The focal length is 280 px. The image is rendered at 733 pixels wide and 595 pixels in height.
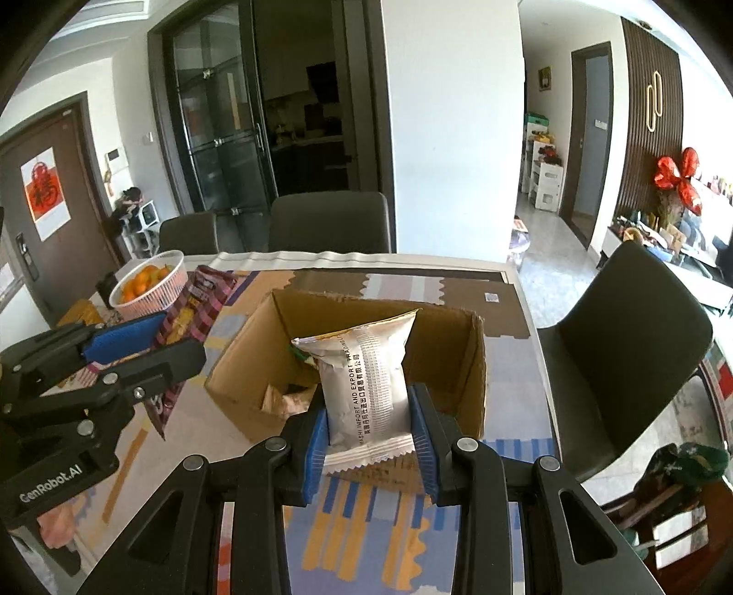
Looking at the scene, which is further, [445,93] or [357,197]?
[445,93]

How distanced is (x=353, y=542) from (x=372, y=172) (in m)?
1.548

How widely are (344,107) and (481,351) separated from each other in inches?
62.78

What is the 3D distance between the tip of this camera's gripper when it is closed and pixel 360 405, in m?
0.031

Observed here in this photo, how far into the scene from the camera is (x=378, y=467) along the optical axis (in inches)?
8.38

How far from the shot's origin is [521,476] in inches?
2.57

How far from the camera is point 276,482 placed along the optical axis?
0.064 metres

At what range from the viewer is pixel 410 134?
1079 mm

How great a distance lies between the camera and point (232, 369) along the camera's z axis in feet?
0.839

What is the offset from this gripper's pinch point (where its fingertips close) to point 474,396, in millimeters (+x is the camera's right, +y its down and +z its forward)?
(88, 33, 96)

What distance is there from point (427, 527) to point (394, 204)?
4.416 ft

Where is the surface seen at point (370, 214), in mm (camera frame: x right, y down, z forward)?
(0, -276, 744)

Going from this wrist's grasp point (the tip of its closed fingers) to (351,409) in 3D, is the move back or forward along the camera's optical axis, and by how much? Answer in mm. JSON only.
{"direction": "back", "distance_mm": 31}

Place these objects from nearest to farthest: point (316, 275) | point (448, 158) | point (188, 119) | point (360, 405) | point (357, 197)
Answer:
1. point (360, 405)
2. point (316, 275)
3. point (357, 197)
4. point (448, 158)
5. point (188, 119)

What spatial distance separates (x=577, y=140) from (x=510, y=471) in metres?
3.668

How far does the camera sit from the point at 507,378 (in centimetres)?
37.6

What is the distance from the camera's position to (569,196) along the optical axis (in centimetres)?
255.1

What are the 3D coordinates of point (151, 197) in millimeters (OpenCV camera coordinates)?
(-1704, -915, 1565)

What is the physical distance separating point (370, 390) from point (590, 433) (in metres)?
0.699

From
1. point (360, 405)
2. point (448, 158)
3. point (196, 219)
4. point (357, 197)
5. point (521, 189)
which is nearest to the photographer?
point (360, 405)

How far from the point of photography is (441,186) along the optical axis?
122.0 centimetres

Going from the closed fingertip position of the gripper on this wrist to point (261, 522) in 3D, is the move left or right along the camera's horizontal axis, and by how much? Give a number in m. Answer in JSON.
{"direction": "left", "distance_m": 0.025}

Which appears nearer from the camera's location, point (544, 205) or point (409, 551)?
point (409, 551)

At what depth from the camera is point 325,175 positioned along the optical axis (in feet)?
10.337

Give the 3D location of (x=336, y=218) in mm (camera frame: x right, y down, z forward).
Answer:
(-99, -276, 767)

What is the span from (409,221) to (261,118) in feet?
3.415
